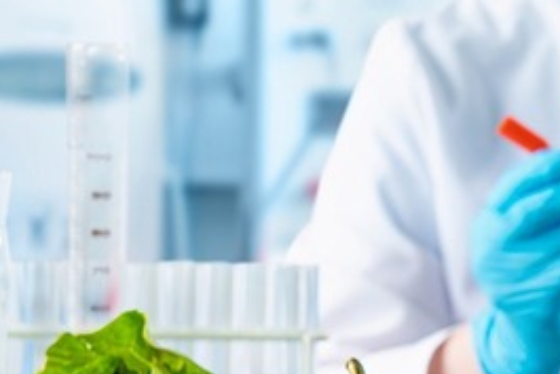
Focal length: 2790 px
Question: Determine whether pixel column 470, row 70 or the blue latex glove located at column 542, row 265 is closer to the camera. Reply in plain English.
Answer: Comparing pixel column 470, row 70 and the blue latex glove located at column 542, row 265, the smaller distance from the camera belongs to the blue latex glove located at column 542, row 265.

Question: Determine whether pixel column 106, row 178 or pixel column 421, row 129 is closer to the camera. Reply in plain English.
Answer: Comparing pixel column 106, row 178 and pixel column 421, row 129, the smaller distance from the camera belongs to pixel column 106, row 178.

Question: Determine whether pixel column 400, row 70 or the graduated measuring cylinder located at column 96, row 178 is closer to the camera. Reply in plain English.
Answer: Comparing pixel column 400, row 70 and the graduated measuring cylinder located at column 96, row 178, the smaller distance from the camera belongs to the graduated measuring cylinder located at column 96, row 178.

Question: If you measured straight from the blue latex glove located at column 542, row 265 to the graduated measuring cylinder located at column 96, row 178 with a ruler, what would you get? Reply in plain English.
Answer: The distance from the blue latex glove located at column 542, row 265 to the graduated measuring cylinder located at column 96, row 178 is 0.38 meters.

